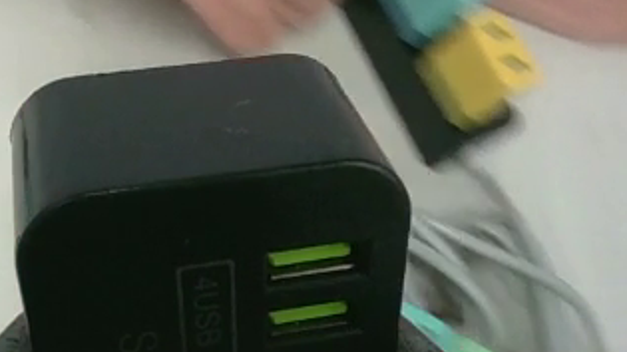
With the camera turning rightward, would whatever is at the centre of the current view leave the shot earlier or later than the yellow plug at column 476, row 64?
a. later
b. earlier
b
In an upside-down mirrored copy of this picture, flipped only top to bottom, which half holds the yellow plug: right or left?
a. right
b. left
a
